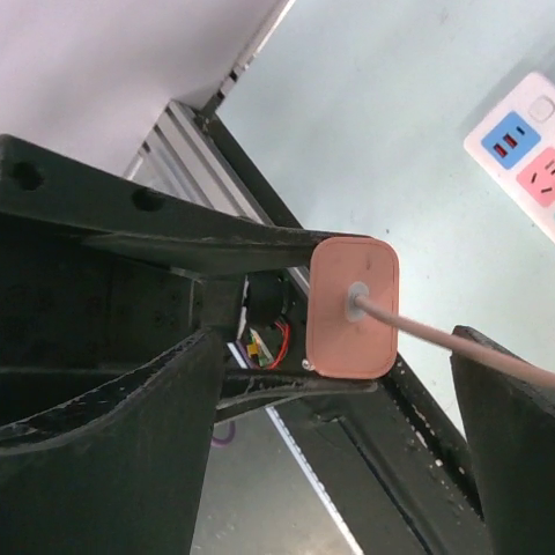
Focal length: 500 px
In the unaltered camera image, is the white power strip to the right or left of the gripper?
Right.

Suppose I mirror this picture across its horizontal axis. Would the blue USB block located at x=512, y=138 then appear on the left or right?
Right.

